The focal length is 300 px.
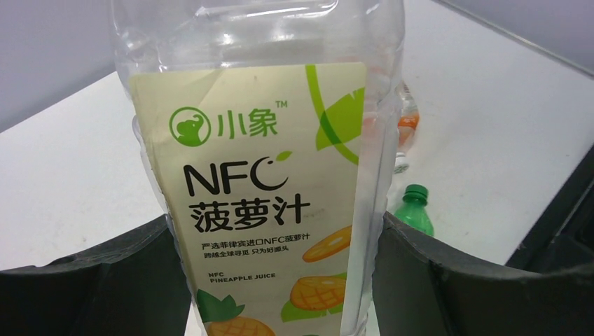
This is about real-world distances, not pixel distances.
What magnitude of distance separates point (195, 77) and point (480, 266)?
8.0cm

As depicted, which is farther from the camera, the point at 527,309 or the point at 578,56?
the point at 578,56

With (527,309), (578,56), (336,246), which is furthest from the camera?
(578,56)

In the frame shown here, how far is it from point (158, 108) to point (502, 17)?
2.708ft

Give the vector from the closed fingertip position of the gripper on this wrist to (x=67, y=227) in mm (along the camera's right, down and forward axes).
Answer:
(-322, 64, 281)

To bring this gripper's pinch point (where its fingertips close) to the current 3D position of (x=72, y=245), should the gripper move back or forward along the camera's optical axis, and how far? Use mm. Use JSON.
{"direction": "forward", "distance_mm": 268}

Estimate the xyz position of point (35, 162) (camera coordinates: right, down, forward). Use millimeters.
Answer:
(-423, -16, 487)

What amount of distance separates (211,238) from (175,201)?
15 mm

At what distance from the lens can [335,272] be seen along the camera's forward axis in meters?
0.101

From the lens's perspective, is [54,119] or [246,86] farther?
[54,119]

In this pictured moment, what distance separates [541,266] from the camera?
1.282 ft

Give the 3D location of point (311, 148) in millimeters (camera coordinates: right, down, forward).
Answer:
(4, -6, 76)

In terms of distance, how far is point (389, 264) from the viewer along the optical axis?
103mm

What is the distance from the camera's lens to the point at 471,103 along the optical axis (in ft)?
1.722

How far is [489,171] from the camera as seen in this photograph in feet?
1.506

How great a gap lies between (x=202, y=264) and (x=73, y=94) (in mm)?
626

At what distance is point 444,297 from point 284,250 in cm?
4.5

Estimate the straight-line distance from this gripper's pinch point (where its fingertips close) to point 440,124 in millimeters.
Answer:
442

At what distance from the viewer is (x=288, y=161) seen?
7.7 cm

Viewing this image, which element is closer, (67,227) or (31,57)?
(67,227)

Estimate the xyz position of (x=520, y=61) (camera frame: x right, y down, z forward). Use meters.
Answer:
(0.429, -0.210, 0.572)

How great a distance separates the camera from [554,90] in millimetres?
535

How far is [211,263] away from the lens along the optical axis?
0.092 meters

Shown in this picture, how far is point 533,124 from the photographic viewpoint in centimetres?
50.0

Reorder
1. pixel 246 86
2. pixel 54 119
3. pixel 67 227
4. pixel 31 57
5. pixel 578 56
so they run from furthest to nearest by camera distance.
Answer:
pixel 578 56
pixel 54 119
pixel 31 57
pixel 67 227
pixel 246 86

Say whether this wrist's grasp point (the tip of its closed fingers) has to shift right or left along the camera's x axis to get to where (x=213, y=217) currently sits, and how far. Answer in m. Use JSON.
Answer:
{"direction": "left", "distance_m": 0.017}

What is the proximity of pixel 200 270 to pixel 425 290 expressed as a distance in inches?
2.53
